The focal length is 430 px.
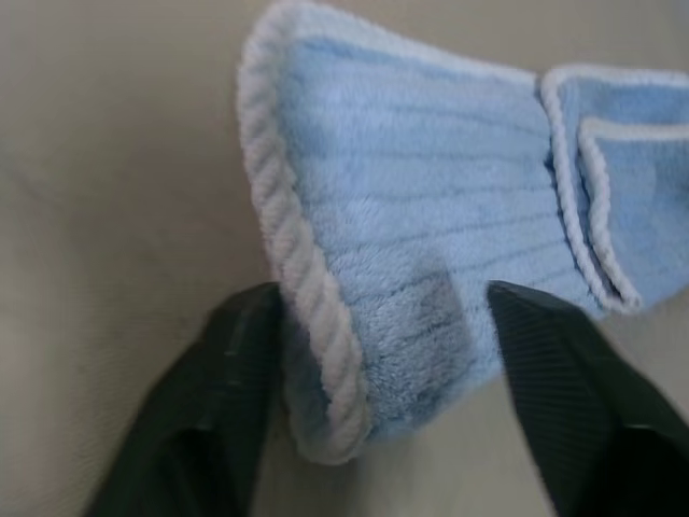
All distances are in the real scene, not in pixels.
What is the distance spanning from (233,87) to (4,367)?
0.07 m

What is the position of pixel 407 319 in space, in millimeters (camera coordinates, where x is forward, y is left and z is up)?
(103, -15, -14)

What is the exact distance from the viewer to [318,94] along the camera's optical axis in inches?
4.28

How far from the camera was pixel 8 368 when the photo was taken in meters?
0.07

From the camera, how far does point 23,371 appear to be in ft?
0.24

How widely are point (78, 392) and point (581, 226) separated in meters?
0.18

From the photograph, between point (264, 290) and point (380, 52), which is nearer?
point (264, 290)

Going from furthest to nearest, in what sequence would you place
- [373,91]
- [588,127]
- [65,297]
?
[588,127], [373,91], [65,297]

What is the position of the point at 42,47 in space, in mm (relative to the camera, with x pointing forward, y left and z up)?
(86, 62, 44)

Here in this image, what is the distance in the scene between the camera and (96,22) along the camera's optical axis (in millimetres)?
93

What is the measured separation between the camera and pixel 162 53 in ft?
0.32

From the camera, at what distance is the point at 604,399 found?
0.203 feet

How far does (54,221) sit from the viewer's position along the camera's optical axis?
81 millimetres

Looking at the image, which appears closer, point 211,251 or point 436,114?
point 211,251

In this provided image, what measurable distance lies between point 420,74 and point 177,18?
0.07m

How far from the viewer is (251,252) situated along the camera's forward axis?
93mm

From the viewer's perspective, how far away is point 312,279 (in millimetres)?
91

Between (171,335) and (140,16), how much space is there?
7.5cm

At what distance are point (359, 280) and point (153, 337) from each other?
45mm

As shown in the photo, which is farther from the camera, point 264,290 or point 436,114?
point 436,114

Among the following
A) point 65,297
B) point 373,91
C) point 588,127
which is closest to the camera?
point 65,297

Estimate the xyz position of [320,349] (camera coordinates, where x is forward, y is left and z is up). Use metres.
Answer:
(0.089, 0.005, -0.019)

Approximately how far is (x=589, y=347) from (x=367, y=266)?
49 millimetres
